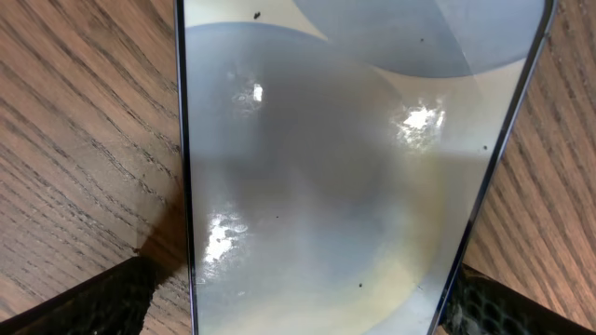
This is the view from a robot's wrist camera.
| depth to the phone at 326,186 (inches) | 3.3 |
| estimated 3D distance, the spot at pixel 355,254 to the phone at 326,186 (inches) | 1.0 |
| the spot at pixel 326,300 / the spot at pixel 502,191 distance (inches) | 2.5 |
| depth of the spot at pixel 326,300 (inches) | 3.9 |
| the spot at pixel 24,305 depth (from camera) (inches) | 4.1 |
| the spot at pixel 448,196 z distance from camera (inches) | 3.3 |
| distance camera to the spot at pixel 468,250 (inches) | 3.6 |
